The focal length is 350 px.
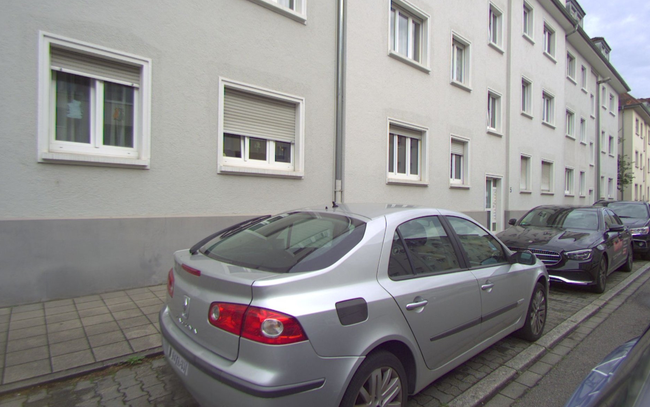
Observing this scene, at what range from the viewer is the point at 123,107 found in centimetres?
540

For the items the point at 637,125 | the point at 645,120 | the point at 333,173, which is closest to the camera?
the point at 333,173

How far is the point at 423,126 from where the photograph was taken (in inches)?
379

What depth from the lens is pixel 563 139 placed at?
57.4ft

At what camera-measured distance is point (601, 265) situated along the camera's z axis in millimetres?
5674

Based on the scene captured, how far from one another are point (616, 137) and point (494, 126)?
20835 millimetres

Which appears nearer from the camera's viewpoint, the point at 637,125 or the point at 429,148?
the point at 429,148

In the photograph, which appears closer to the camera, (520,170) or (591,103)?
(520,170)

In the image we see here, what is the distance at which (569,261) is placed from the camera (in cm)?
571

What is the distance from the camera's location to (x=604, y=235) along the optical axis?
629 centimetres

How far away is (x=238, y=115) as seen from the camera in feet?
20.9

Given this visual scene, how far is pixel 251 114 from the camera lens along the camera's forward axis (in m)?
6.52

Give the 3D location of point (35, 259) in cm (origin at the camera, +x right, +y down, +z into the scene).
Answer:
(-363, 67, 435)

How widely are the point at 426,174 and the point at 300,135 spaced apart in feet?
14.2

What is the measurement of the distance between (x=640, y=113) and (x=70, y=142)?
4427cm

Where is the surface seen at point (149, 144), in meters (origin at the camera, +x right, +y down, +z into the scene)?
(-2.66, -0.86, 5.26)

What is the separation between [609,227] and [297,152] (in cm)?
611

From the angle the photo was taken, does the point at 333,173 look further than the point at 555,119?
No

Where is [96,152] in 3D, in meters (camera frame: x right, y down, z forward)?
(-3.31, -0.71, 5.00)

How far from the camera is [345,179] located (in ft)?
25.3

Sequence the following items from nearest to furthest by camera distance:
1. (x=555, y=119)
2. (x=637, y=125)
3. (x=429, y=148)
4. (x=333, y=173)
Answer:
(x=333, y=173) < (x=429, y=148) < (x=555, y=119) < (x=637, y=125)

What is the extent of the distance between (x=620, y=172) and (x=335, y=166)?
32896 mm

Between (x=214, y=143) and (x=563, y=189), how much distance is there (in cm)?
1814
